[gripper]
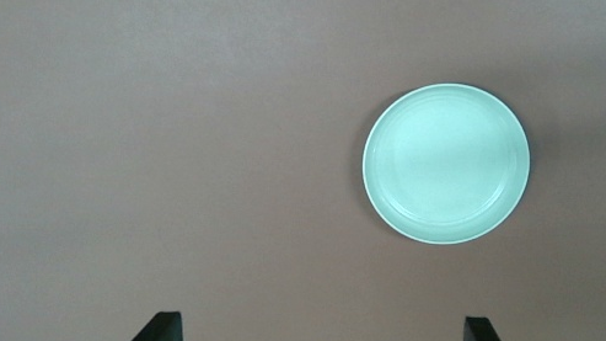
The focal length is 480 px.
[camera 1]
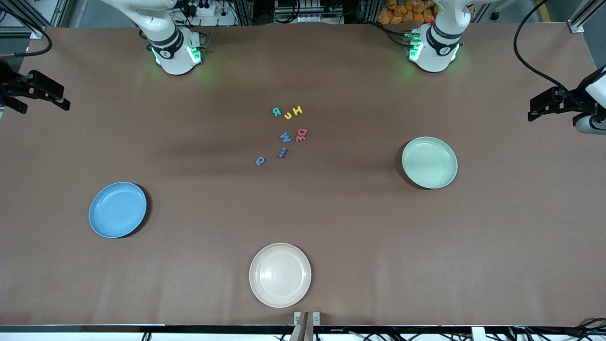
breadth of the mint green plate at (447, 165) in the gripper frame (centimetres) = 20.4
